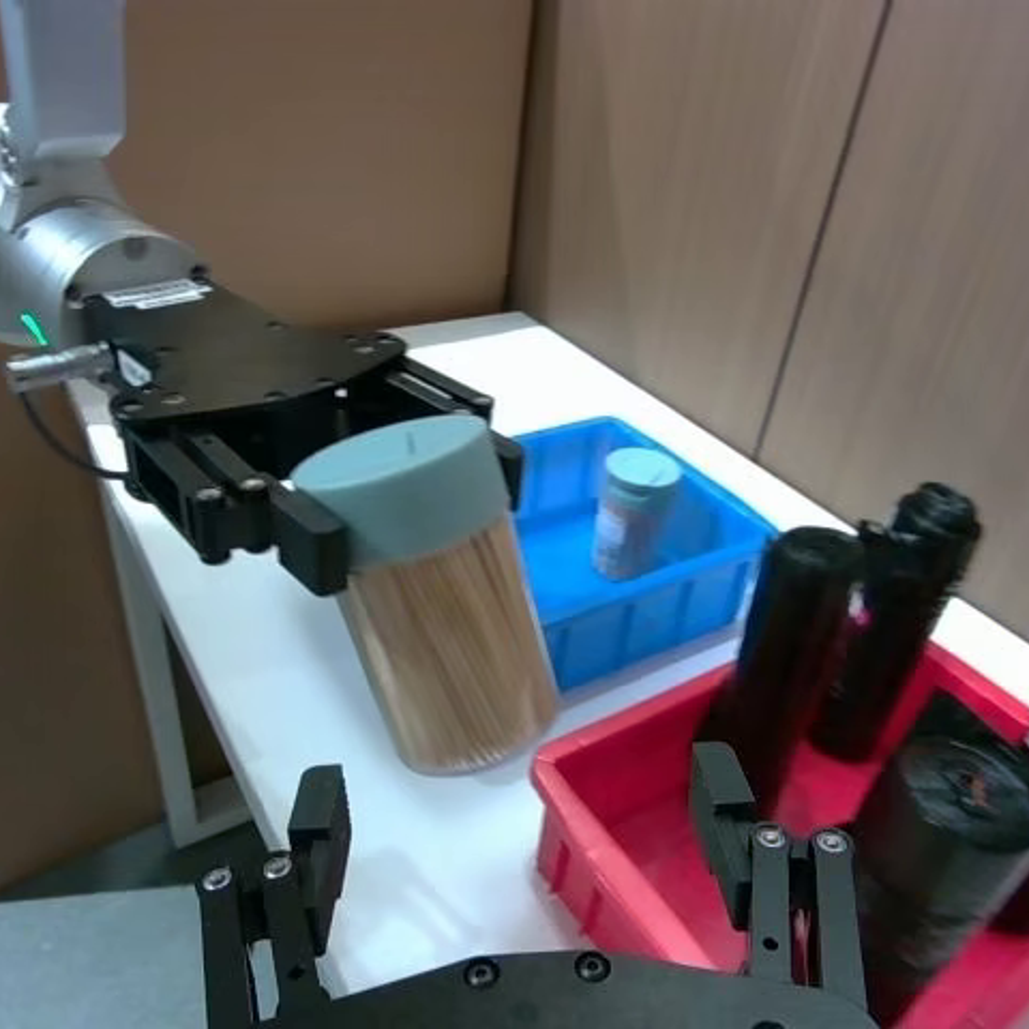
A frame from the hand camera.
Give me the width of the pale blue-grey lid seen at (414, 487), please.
38 mm.
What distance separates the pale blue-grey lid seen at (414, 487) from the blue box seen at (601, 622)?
307 mm.
